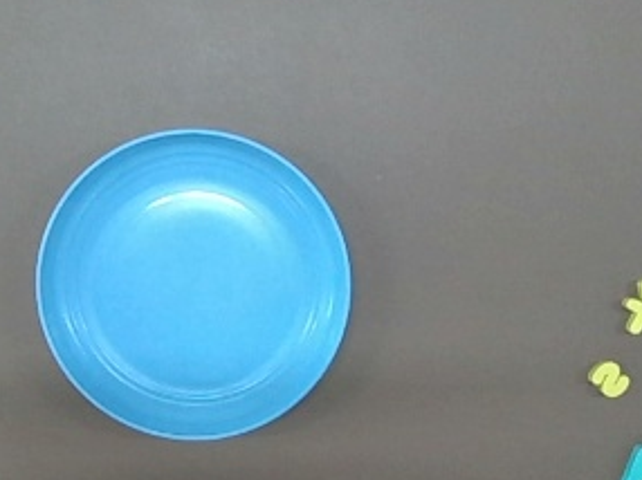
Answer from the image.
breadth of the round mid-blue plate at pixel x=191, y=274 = 19.7 centimetres.
